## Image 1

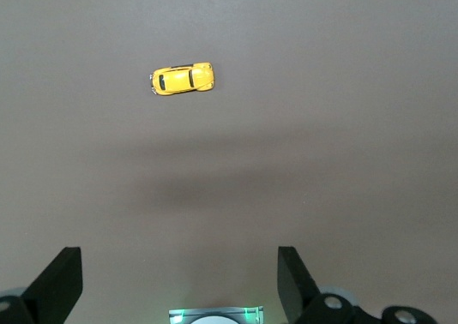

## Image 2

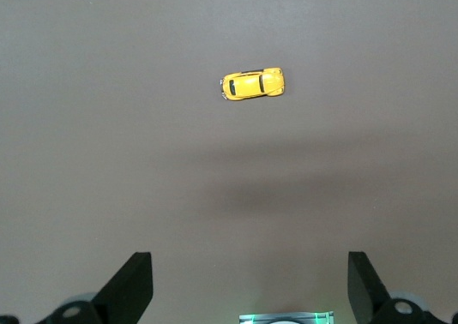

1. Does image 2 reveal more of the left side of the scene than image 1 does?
yes
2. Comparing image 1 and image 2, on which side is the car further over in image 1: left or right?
left
